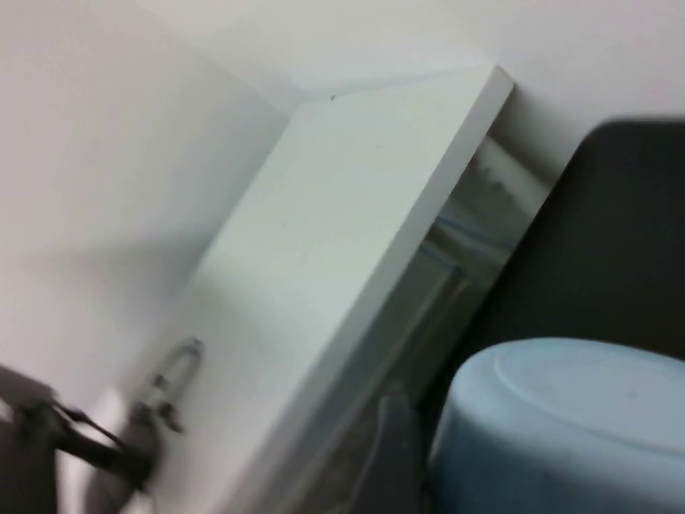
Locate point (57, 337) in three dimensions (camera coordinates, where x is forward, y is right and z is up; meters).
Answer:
(1.073, -0.455, -0.120)

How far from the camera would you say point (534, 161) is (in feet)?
2.43

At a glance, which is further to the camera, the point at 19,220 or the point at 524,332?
the point at 19,220

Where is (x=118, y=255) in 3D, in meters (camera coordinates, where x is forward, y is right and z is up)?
(1.073, -0.356, 0.016)

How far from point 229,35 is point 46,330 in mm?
557

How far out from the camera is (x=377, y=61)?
2.492ft

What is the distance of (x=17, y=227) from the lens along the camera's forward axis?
39.68 inches

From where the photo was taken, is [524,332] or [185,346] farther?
[185,346]

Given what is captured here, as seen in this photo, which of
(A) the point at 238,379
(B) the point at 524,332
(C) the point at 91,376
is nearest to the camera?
(B) the point at 524,332

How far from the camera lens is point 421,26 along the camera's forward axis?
0.65 metres

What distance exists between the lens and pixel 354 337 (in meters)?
0.66

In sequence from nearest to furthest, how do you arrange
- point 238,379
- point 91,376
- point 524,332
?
point 524,332 → point 238,379 → point 91,376

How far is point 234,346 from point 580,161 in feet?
1.51

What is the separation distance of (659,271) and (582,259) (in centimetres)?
7.3

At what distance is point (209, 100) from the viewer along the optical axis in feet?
3.48

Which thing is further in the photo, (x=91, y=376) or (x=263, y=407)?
(x=91, y=376)

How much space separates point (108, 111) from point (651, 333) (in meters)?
0.84

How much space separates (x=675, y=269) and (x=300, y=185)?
0.54 meters

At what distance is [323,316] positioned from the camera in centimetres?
68.2

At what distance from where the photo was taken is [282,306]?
767 mm

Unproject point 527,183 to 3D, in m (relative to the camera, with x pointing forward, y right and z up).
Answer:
(0.714, 0.212, 0.089)

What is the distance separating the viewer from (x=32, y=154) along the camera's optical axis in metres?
0.99

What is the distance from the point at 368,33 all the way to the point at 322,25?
0.217 ft
